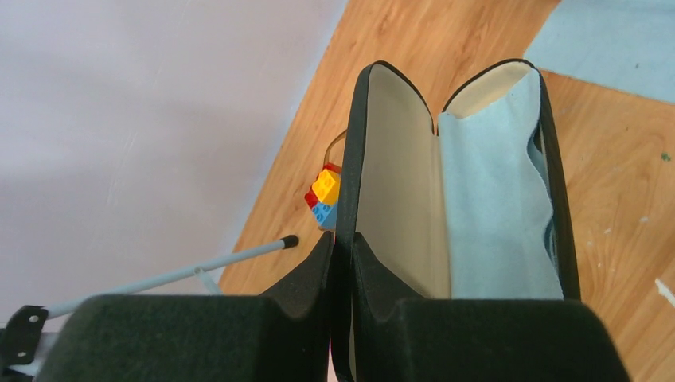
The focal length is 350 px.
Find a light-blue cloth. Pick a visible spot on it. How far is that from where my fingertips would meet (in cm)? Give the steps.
Where the fingertips would meet: pixel (341, 237), depth ~ 14.9 cm
Light-blue cloth: pixel (497, 200), depth ~ 15.9 cm
Ahead = object depth - fingertip depth = 15.9 - 14.9 = 1.0 cm
Right of the fingertips ~ 7.2 cm
Down from the fingertips ~ -1.5 cm
Distance = sqrt(ahead**2 + right**2 + down**2) = sqrt(1.0**2 + 7.2**2 + (-1.5)**2) = 7.4 cm
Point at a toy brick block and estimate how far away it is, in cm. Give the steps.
Pixel: (326, 185)
Opposite edges: (320, 201), (334, 172)
Apparent size = sqrt((334 - 320)**2 + (201 - 172)**2) = 32 px
Physical size ~ 4.0 cm
Distance from the camera = focal length * physical size / apparent size = 350 * 4.0 / 32 = 43.8 cm
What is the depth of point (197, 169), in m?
0.637
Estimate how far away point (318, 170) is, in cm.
54.8
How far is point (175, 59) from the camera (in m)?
0.554
